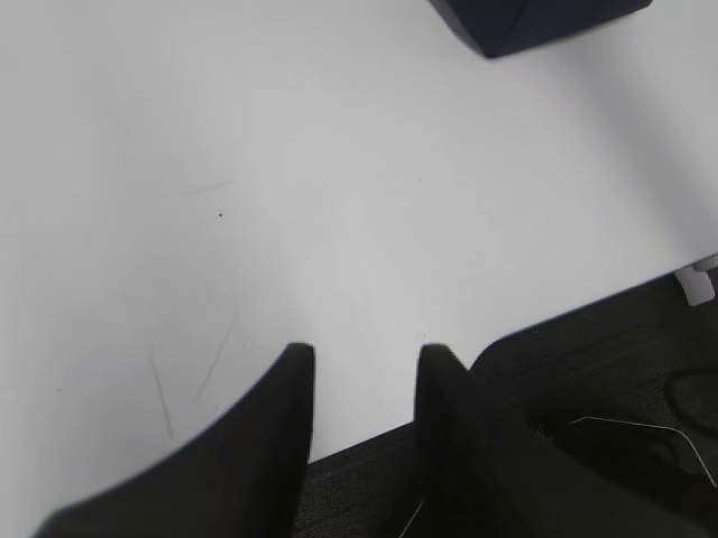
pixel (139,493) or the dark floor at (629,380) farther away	the dark floor at (629,380)
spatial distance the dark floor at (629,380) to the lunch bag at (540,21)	84.1 cm
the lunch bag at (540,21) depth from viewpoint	37.4 cm
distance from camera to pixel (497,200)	36.0 cm
